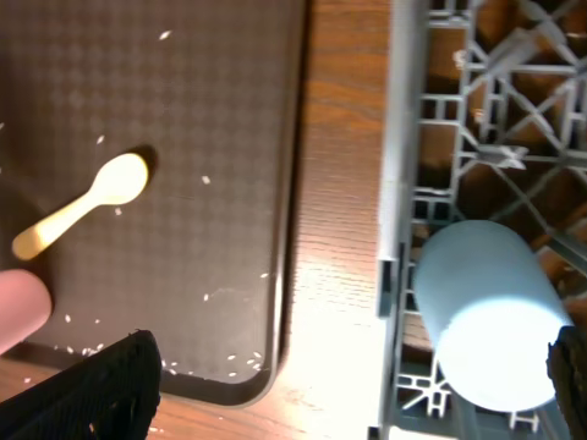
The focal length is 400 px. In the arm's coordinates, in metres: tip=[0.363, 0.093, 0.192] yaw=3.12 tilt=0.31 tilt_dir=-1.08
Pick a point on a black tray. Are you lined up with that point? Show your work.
Black tray: pixel (162, 75)
Going straight down, the gripper lands at: (380, 257)
Gap right in the picture ~ -0.174 m
Gap up in the picture ~ 0.107 m
Picture right, in the arm's axes = (cos(yaw), sin(yaw)) = (cos(3.12), sin(3.12)) = (-1.000, 0.022)
Picture up, in the arm's axes = (-sin(yaw), cos(yaw)) = (-0.022, -1.000)
Move = gap right * picture right + gap up * picture up = -0.174 * (-1.000, 0.022) + 0.107 * (-0.022, -1.000) = (0.172, -0.111) m
New position = tip + move = (0.363, 0.093) + (0.172, -0.111) = (0.535, -0.018) m
Length of the move = sqrt(0.172**2 + (-0.111)**2) = 0.205 m
Lined up (within 0.02 m)? 0.205 >= 0.02, so no
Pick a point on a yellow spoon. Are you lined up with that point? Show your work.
Yellow spoon: pixel (121, 177)
Going straight down, the gripper lands at: (380, 257)
Gap right in the picture ~ -0.211 m
Gap up in the picture ~ 0.029 m
Picture right, in the arm's axes = (cos(yaw), sin(yaw)) = (cos(3.12), sin(3.12)) = (-1.000, 0.022)
Picture up, in the arm's axes = (-sin(yaw), cos(yaw)) = (-0.022, -1.000)
Move = gap right * picture right + gap up * picture up = -0.211 * (-1.000, 0.022) + 0.029 * (-0.022, -1.000) = (0.210, -0.034) m
New position = tip + move = (0.363, 0.093) + (0.210, -0.034) = (0.573, 0.059) m
Length of the move = sqrt(0.210**2 + (-0.034)**2) = 0.213 m
Lined up (within 0.02 m)? 0.213 >= 0.02, so no
